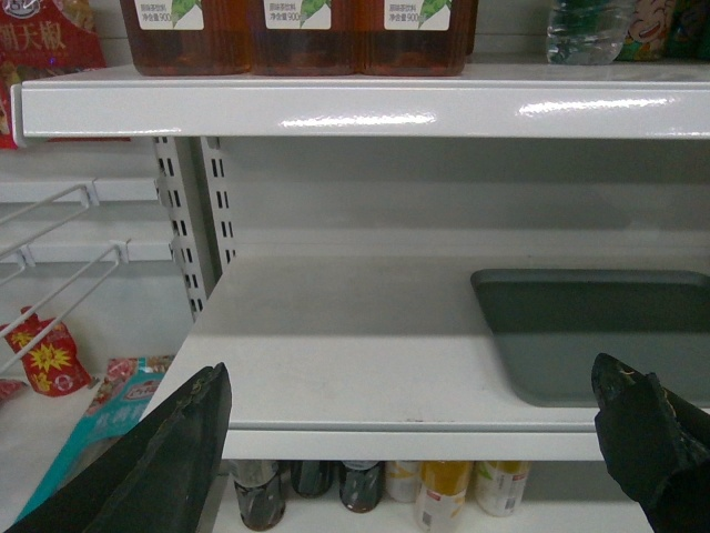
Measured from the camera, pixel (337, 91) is 27.1 centimeters away.
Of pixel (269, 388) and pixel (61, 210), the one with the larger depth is pixel (61, 210).
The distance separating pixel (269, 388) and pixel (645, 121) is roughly 38.6 centimeters.
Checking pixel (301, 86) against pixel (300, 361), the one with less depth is pixel (301, 86).
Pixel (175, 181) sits 64.0 centimeters from the camera.
